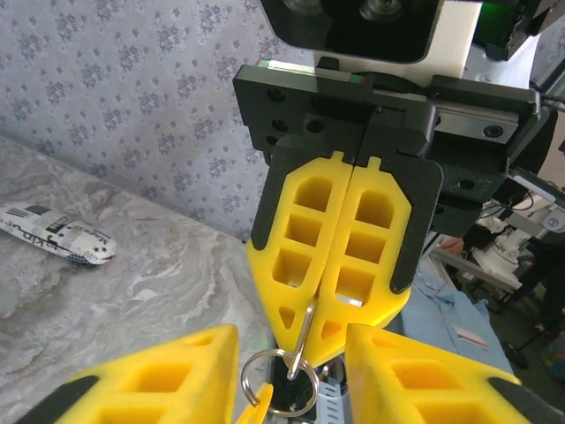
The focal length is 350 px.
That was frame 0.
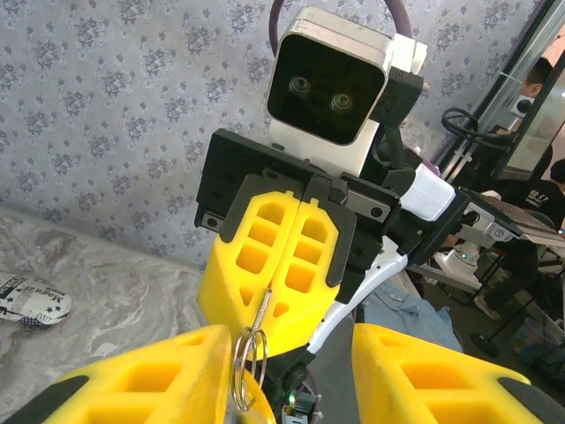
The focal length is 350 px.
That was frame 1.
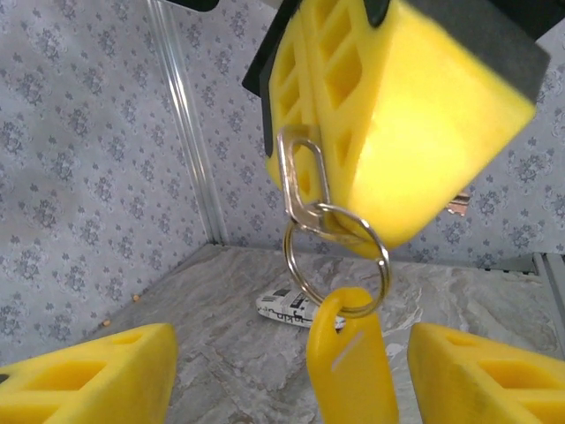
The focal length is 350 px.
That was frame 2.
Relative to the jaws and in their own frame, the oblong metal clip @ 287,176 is 0 cm to the left, 5 cm up and 1 cm back.
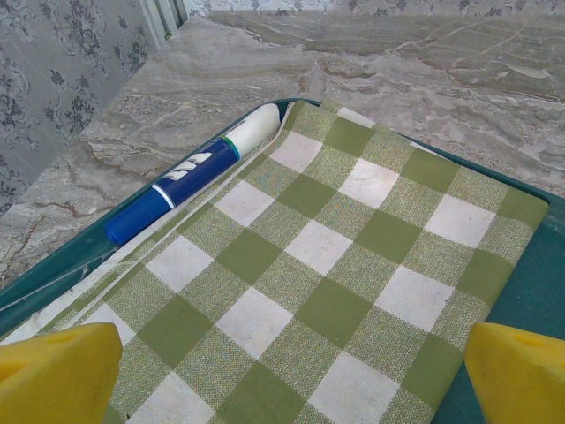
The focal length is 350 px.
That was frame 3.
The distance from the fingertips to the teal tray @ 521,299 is 11 cm.
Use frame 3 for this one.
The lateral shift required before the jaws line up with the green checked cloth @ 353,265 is 3 cm to the right.
